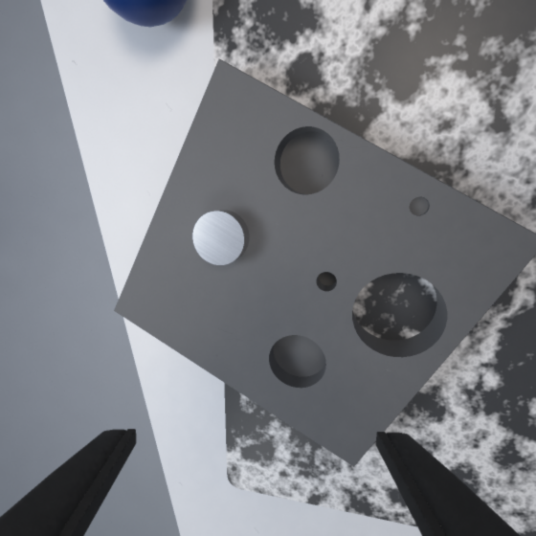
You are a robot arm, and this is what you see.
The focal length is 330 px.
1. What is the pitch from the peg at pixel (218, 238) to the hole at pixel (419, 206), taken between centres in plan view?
11cm
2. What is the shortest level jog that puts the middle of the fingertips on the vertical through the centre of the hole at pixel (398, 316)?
5cm
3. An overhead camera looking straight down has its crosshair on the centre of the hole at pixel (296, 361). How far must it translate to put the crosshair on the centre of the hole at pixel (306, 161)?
13cm
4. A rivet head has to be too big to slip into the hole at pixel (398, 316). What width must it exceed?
5cm
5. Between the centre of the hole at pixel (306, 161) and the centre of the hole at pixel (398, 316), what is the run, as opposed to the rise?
11cm
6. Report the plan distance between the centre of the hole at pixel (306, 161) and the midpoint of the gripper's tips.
8cm
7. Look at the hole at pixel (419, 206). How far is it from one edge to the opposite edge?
1cm
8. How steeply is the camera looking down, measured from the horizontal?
71 degrees
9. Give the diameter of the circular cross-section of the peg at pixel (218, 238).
3cm
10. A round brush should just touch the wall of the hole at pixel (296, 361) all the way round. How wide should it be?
4cm
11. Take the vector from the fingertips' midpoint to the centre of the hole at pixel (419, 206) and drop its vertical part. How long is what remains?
8cm
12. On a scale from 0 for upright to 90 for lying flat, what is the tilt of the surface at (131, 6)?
25 degrees
